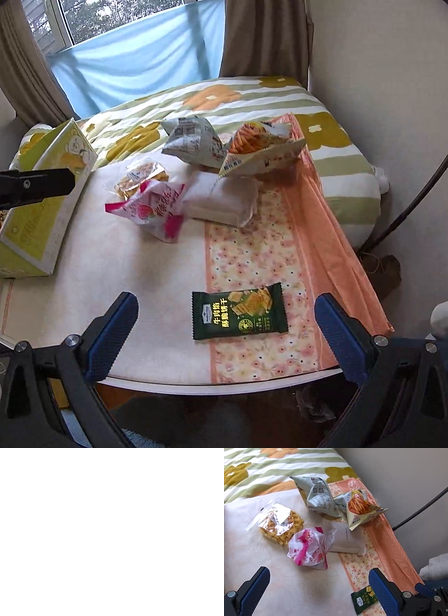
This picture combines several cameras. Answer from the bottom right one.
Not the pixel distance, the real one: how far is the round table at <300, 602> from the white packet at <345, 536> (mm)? 161 millimetres
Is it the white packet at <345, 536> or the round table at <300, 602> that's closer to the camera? the round table
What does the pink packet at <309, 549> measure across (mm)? 64 millimetres
